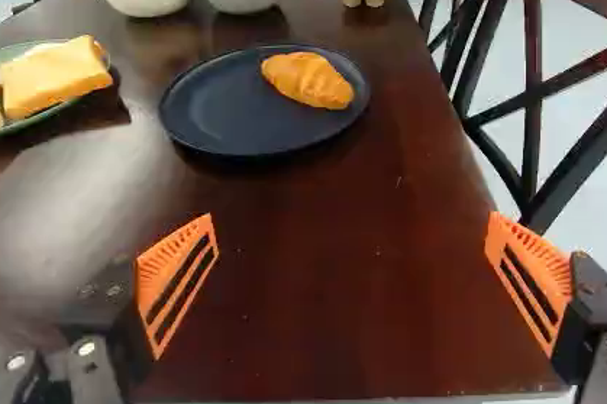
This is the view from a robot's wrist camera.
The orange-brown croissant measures 6.3 centimetres across.
